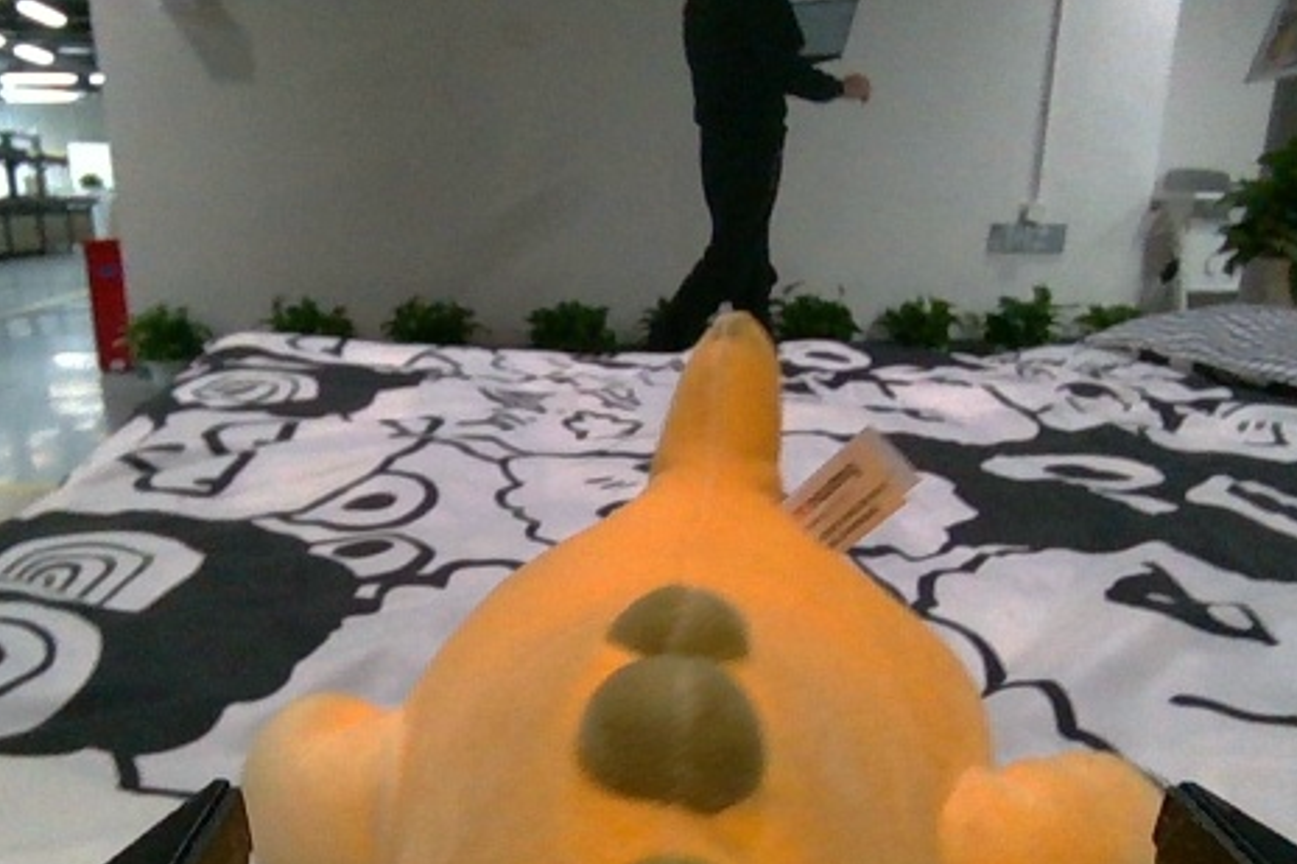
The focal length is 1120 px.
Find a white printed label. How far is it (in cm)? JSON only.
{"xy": [867, 479], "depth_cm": 28.9}
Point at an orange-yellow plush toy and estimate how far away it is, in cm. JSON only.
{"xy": [694, 859], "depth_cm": 11.8}
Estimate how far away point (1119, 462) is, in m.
0.838
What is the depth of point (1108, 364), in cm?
138.0
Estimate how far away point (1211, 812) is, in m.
0.094
